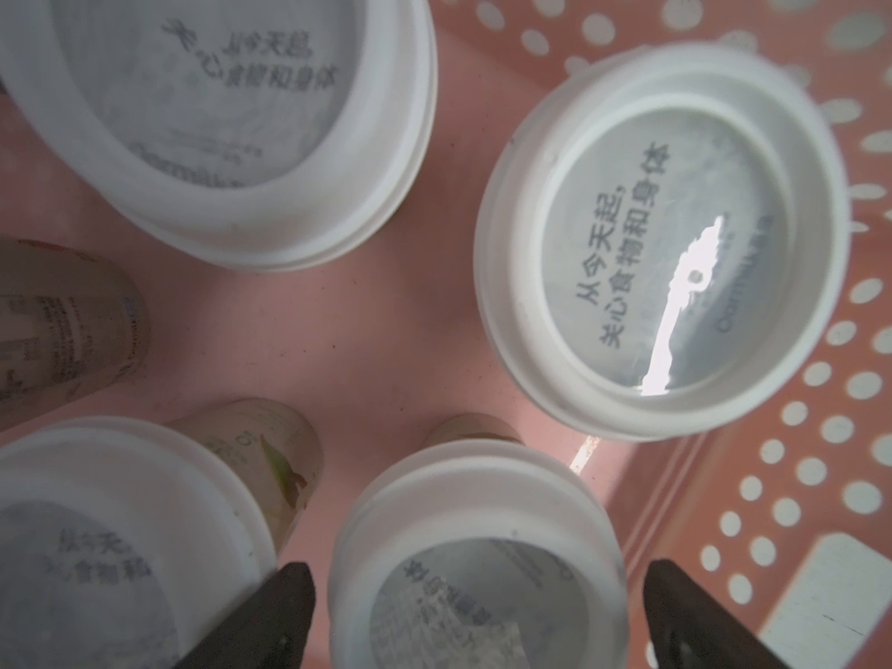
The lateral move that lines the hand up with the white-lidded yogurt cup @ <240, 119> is 4.0 cm to the left.
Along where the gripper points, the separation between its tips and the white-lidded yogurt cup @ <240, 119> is 1.8 cm.
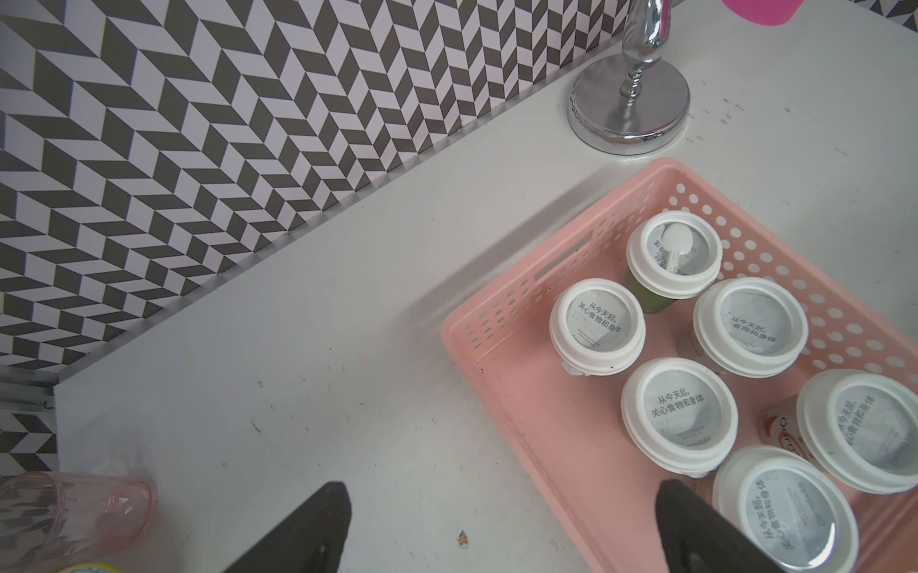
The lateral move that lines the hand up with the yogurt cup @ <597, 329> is 8.9 cm to the right.
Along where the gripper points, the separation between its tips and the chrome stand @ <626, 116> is 39.1 cm.
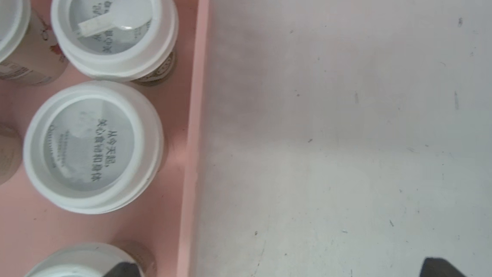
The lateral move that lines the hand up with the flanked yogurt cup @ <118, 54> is 8.9 cm to the left.
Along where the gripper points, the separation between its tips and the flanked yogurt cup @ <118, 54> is 10.2 cm.
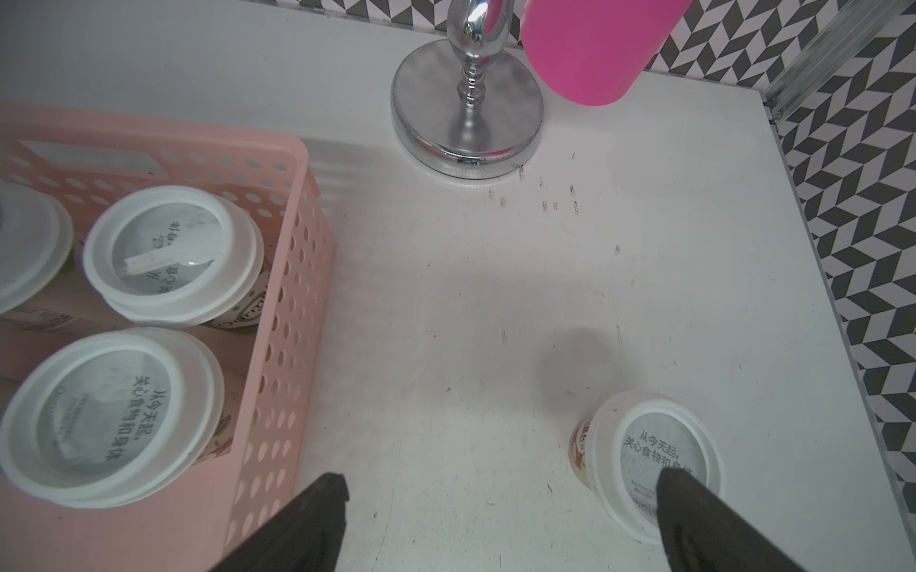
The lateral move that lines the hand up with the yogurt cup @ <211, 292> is 14.1 cm to the left.
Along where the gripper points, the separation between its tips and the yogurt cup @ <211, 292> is 8.3 cm.
